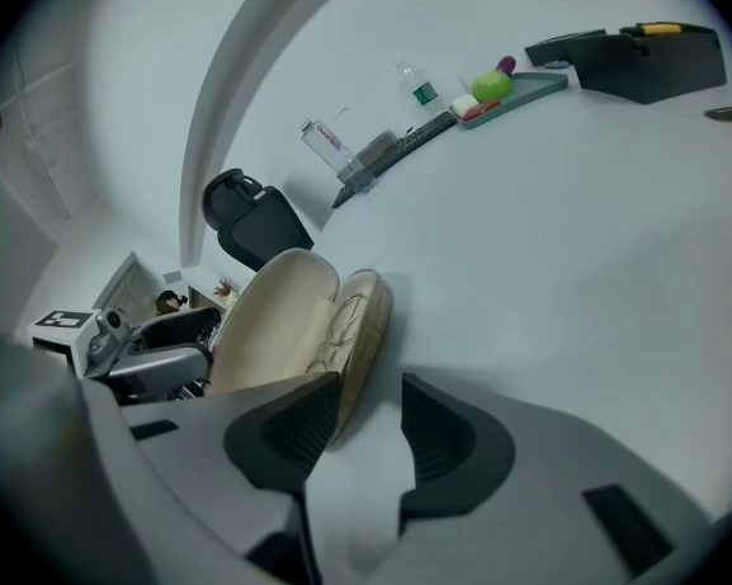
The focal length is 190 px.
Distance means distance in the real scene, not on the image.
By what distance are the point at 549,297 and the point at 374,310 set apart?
106 mm

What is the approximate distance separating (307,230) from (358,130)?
25.37 inches

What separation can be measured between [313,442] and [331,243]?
381 millimetres

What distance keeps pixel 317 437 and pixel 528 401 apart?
0.100 metres

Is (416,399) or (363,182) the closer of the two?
(416,399)

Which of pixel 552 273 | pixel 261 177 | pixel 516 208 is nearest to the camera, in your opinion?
pixel 552 273

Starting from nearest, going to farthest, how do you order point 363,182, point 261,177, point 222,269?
point 363,182
point 261,177
point 222,269

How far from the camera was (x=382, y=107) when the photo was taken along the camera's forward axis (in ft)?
1.657

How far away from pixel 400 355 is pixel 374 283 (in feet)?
0.184

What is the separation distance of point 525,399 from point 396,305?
0.386 ft

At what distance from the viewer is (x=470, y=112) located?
25.5 cm

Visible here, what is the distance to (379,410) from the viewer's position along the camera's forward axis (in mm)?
124

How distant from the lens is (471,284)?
0.123 metres

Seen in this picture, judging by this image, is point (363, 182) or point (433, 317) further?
point (363, 182)

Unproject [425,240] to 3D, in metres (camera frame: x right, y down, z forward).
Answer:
(0.061, -0.053, 0.186)

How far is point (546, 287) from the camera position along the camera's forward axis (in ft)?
0.276

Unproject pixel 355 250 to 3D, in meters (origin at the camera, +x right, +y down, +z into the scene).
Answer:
(-0.016, -0.065, 0.293)

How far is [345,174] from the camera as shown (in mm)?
408

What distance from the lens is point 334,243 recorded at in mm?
394

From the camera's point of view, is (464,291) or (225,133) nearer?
(464,291)

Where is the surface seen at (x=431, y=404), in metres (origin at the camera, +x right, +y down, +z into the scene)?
(0.028, 0.048, 0.074)

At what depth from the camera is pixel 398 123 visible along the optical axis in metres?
0.542

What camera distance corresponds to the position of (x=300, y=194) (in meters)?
0.899
